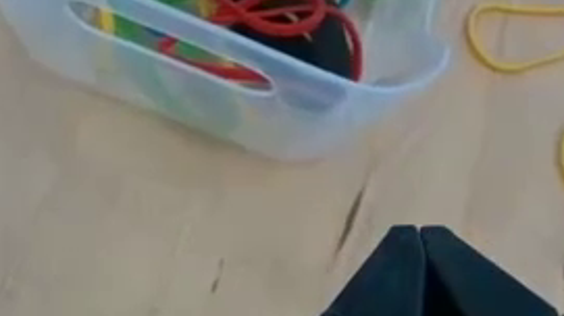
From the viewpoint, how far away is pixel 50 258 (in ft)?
0.70

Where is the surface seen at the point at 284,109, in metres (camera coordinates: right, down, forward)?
(0.001, -0.014, 0.196)

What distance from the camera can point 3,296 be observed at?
0.21 m

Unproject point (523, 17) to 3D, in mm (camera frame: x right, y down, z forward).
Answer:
(107, -62, 290)

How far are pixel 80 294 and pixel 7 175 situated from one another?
0.146 feet

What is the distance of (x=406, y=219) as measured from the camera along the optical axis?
24.5 cm

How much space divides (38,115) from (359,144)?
111mm

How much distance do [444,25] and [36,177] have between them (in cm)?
16.9

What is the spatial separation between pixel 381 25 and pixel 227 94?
3.71 inches

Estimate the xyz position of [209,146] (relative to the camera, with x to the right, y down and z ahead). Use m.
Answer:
(-0.025, -0.004, 0.238)

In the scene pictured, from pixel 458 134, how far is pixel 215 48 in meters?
0.12

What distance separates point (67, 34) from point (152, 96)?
0.04 meters

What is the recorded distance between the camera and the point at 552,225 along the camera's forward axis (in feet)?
0.85

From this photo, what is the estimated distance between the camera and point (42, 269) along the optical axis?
21.3 cm

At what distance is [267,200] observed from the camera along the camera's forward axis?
0.24 metres

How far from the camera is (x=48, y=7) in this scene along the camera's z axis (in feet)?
0.62

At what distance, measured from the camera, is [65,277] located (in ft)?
0.70

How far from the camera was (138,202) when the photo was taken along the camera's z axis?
8.90 inches
